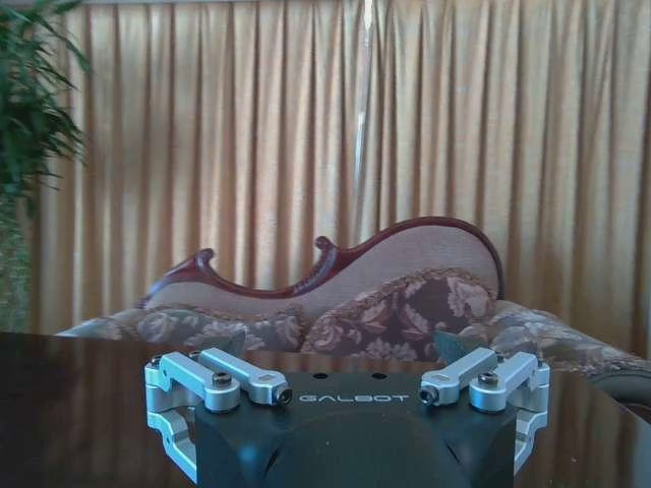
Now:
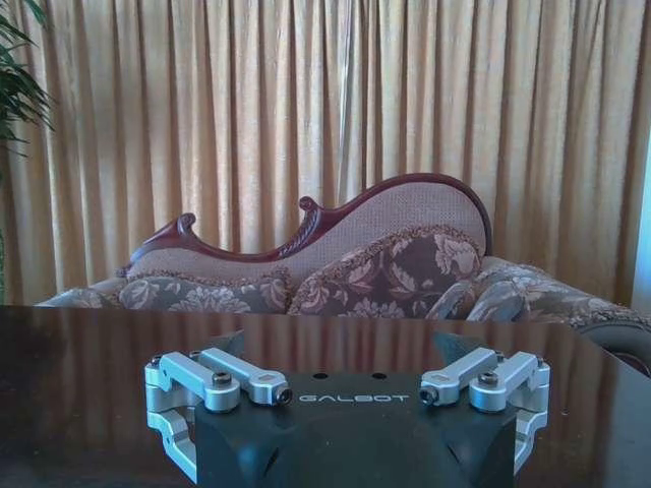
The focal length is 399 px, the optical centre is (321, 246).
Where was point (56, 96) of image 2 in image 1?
[90, 135]
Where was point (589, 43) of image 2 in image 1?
[597, 96]
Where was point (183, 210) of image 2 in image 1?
[202, 245]
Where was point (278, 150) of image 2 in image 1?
[295, 190]
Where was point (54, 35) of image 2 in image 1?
[93, 80]
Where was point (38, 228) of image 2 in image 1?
[61, 257]
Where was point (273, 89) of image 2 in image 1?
[293, 133]
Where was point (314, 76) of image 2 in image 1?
[333, 122]
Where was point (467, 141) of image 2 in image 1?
[479, 186]
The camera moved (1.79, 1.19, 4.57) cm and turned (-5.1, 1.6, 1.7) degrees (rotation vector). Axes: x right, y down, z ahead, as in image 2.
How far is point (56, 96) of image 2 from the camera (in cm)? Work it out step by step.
In image 1: (90, 135)
Lens distortion: small
With the camera's turn undone = (90, 135) rotated by (5.1, -1.6, -1.7) degrees = (64, 101)
Shift in x = 64 − 56 = 8 px, too small to triangulate
Depth ≈ 233.3 cm
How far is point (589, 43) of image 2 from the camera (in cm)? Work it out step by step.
In image 1: (597, 96)
Lens distortion: small
With the camera's turn undone = (597, 96) rotated by (5.1, -1.6, -1.7) degrees = (586, 49)
Shift in y = 49 − 43 = 6 px, too small to triangulate
Depth ≈ 214.5 cm
